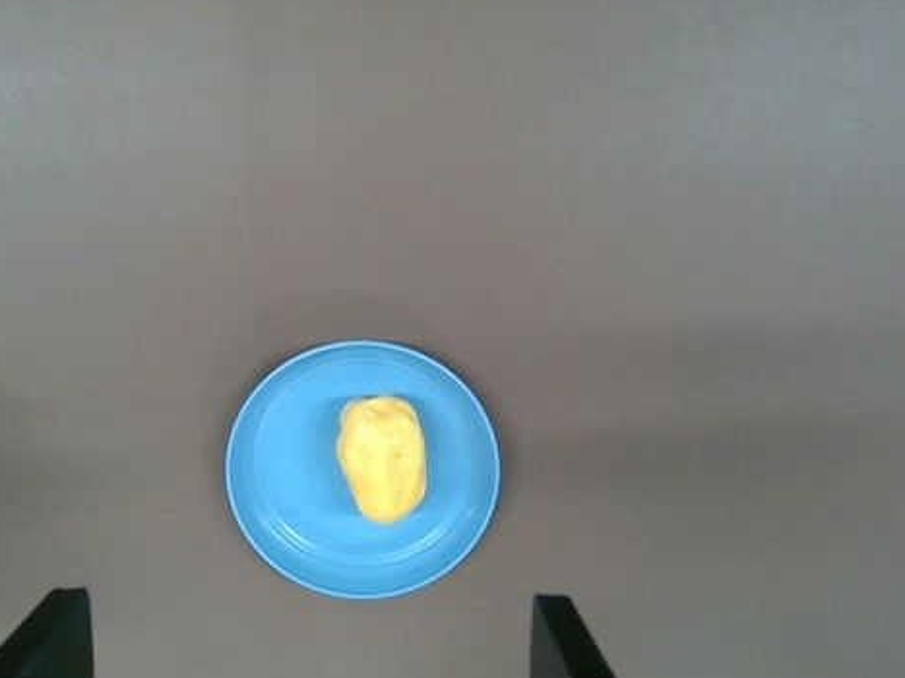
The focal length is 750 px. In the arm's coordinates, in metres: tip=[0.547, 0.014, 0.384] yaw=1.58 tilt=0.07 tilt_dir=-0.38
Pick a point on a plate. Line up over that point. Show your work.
Plate: pixel (291, 500)
Where the gripper would land: (360, 325)
Offset right in the picture ≈ -0.053 m
Offset up in the picture ≈ -0.134 m
Picture right, in the arm's axes = (cos(yaw), sin(yaw)) = (cos(1.58), sin(1.58)) = (-0.009, 1.000)
Picture up, in the arm's axes = (-sin(yaw), cos(yaw)) = (-1.000, -0.009)
Move = offset right * picture right + offset up * picture up = -0.053 * (-0.009, 1.000) + (-0.134) * (-1.000, -0.009) = (0.134, -0.052) m
Target = tip + move = (0.547, 0.014) + (0.134, -0.052) = (0.681, -0.038) m
Length of the move = sqrt(0.134^2 + (-0.052)^2) = 0.144 m
Lined up before moving (within 0.02 m)? 0.144 >= 0.02, so no
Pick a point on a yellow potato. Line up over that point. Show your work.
Yellow potato: pixel (382, 452)
Where the gripper would land: (360, 325)
Offset right in the picture ≈ 0.015 m
Offset up in the picture ≈ -0.078 m
Picture right, in the arm's axes = (cos(yaw), sin(yaw)) = (cos(1.58), sin(1.58)) = (-0.009, 1.000)
Picture up, in the arm's axes = (-sin(yaw), cos(yaw)) = (-1.000, -0.009)
Move = offset right * picture right + offset up * picture up = 0.015 * (-0.009, 1.000) + (-0.078) * (-1.000, -0.009) = (0.078, 0.016) m
Target = tip + move = (0.547, 0.014) + (0.078, 0.016) = (0.625, 0.030) m
Length of the move = sqrt(0.078^2 + 0.016^2) = 0.080 m
Lined up before moving (within 0.02 m)? 0.080 >= 0.02, so no
